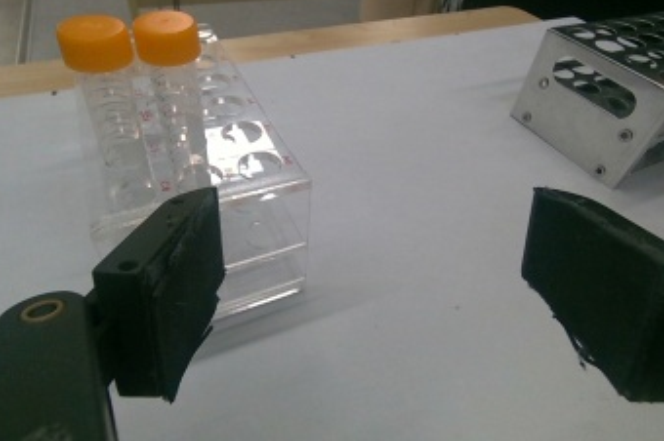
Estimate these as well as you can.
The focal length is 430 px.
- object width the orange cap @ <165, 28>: 2.0 centimetres.
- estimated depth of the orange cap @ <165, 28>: 13.7 centimetres.
